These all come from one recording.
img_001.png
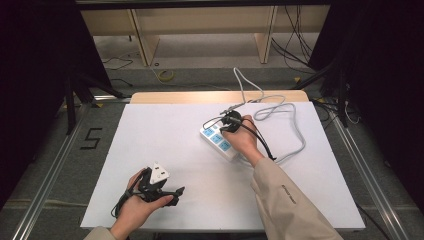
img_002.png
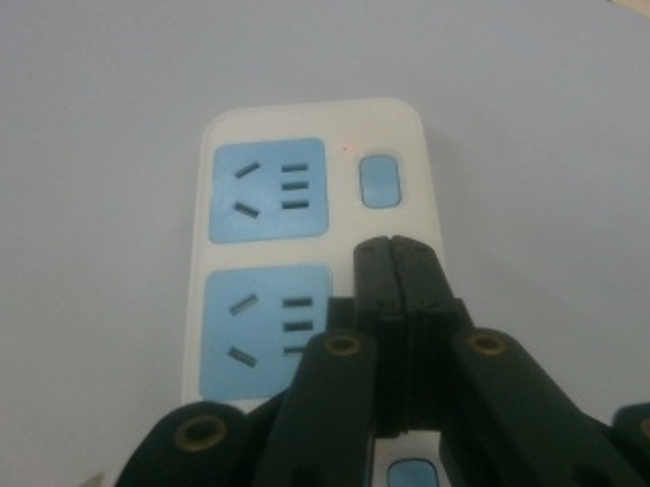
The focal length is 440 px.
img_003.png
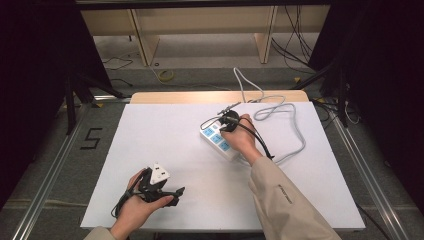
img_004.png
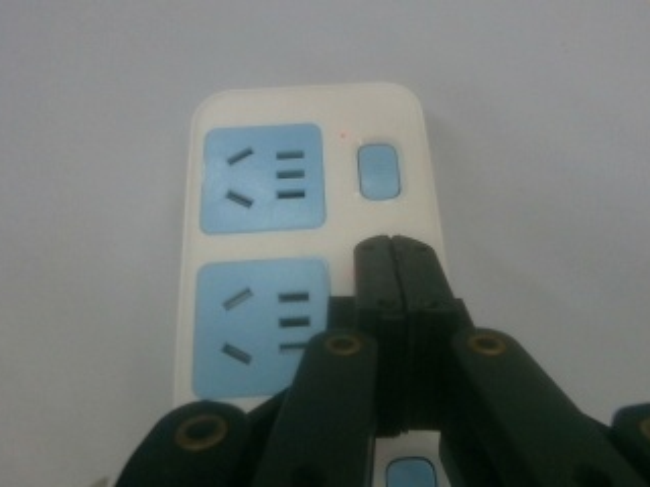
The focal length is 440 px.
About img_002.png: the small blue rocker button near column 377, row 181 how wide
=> 0.012 meters.
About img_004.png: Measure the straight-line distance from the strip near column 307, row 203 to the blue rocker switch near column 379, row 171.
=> 0.023 meters.
